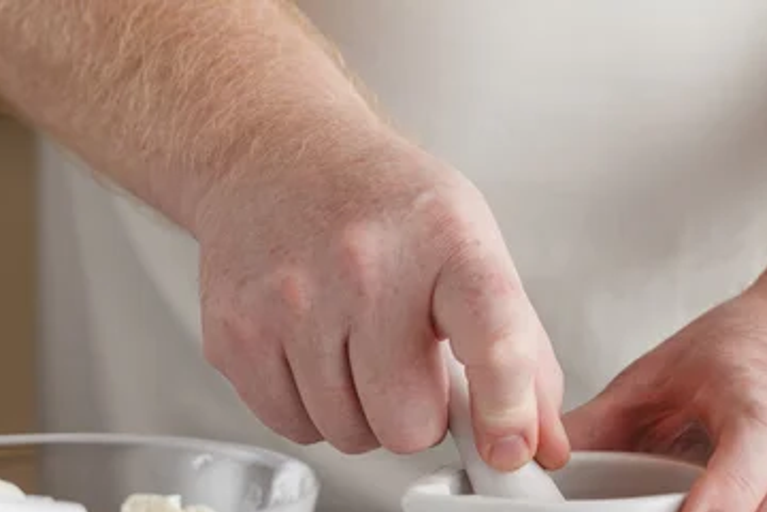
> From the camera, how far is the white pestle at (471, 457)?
Approx. 91.5 centimeters
